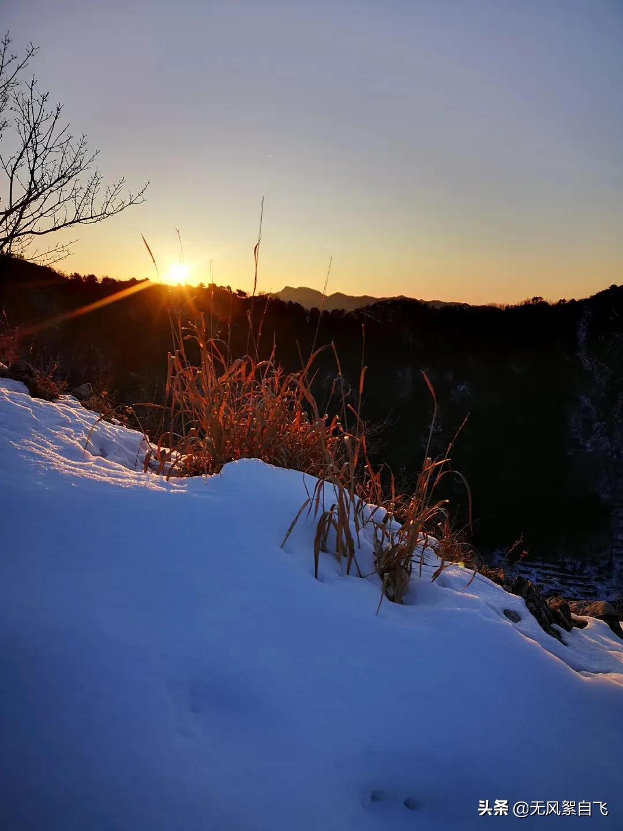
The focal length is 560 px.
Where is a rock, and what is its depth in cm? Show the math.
Position in the image: (539, 606)
Edge pixels: (515, 577), (563, 642)
Apparent size = √((563 − 515)² + (642 − 577)²) = 81 px
Actual size ≈ 38.0 cm
Distance = focal length × actual size ÷ apparent size = 560 × 38.0 ÷ 81 = 262.7 cm
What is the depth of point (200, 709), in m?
1.192
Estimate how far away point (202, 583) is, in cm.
144.6
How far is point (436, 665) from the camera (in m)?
1.396
